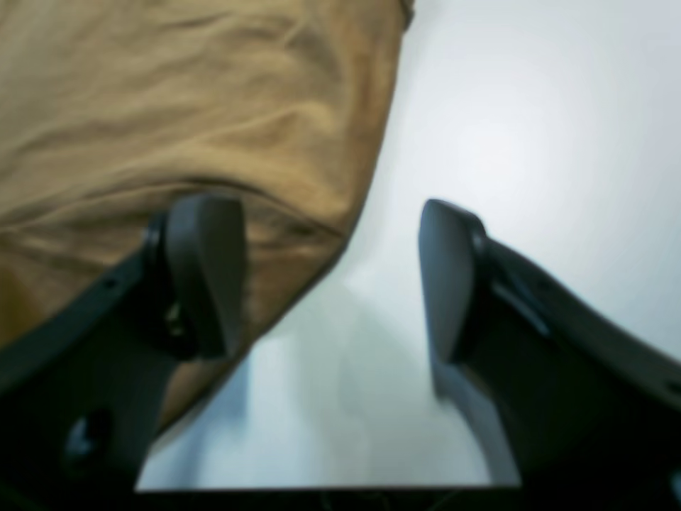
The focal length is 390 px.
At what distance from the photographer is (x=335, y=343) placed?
0.128 meters

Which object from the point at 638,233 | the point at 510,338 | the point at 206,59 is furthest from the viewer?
the point at 206,59

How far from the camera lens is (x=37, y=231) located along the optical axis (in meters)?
0.128

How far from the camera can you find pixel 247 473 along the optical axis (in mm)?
124

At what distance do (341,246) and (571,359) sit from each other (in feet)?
0.278

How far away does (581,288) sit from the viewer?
115mm

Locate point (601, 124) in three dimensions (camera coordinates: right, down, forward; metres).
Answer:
(0.083, -0.042, 0.126)

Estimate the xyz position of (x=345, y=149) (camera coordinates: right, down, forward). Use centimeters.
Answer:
(0.1, -3.6, 13.4)

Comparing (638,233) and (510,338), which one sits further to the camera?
(638,233)

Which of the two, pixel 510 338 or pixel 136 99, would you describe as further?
pixel 136 99

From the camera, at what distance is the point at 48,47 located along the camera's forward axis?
19.7 centimetres

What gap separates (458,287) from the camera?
86 mm

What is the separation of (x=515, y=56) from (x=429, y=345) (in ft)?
0.350

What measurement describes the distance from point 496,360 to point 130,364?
0.073 meters

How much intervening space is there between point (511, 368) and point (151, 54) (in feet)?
0.637

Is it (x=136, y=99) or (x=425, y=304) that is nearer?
(x=425, y=304)

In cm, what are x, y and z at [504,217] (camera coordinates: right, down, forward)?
(5.3, -1.2, 12.6)

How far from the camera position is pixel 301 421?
0.408ft

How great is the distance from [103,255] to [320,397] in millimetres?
86

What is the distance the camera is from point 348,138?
0.135 m

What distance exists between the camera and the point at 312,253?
0.129 metres

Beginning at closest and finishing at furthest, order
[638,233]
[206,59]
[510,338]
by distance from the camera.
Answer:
[510,338]
[638,233]
[206,59]

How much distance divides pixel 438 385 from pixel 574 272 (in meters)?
0.052
